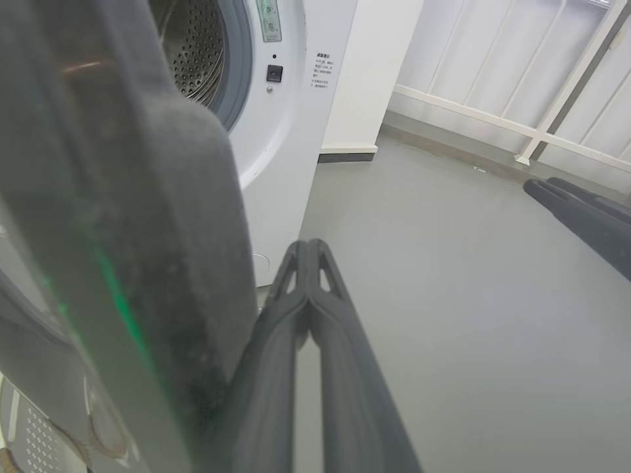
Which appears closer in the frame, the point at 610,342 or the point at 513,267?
the point at 610,342

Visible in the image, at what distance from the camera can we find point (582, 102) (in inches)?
60.30

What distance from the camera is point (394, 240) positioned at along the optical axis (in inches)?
40.53

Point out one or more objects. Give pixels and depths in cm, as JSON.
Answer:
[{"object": "railing", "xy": [576, 86], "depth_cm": 149.9}]

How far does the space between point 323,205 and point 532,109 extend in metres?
1.400

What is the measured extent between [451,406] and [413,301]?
26.3 centimetres

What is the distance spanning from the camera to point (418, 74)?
1.805m

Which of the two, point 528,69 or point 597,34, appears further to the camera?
point 528,69

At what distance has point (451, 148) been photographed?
5.714 feet

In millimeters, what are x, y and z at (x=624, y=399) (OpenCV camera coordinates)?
(731, 389, 724)

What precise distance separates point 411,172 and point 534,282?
2.189 ft

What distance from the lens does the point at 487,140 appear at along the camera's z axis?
73.33 inches

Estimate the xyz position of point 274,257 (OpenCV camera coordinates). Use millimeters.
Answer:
(-87, 43, 682)

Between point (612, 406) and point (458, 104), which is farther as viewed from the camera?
point (458, 104)

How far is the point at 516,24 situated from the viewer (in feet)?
4.881

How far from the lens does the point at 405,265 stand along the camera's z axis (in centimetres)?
94.8

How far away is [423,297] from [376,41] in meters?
0.884

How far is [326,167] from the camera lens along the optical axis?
4.278 ft
